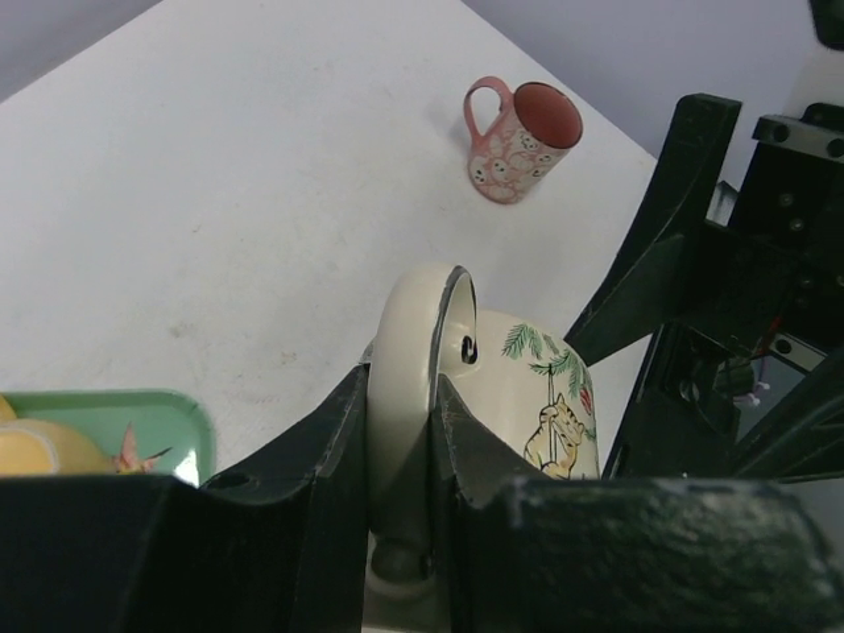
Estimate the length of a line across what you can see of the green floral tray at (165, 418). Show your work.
Physical span ≈ 13.5 cm
Opposite edges: (44, 391), (214, 448)
Apparent span = sqrt((214 - 44)^2 + (448 - 391)^2) = 179 px
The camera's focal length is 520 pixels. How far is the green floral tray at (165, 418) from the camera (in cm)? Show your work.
Depth = focal length * physical span / apparent span = 520 * 13.5 / 179 = 39.2 cm
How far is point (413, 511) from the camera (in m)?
0.032
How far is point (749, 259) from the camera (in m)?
0.210
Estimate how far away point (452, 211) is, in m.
0.612
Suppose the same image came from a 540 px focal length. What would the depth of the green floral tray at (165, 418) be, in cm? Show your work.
Depth = focal length * physical span / apparent span = 540 * 13.5 / 179 = 40.7 cm
